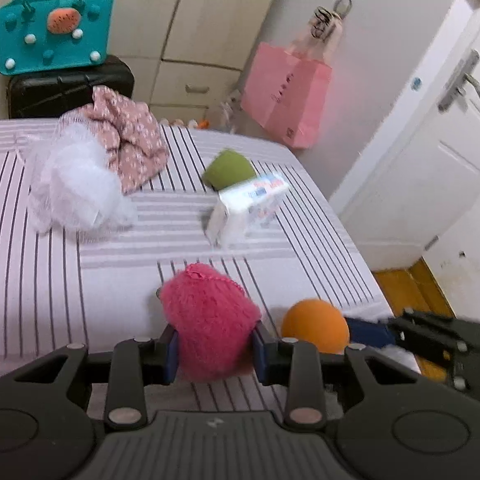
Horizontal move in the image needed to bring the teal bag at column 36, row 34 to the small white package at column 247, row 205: right.
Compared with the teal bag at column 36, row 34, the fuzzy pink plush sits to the right in the photo.
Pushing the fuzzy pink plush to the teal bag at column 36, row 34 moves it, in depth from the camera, farther
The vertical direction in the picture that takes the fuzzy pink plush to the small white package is up.
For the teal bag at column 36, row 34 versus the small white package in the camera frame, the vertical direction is up.
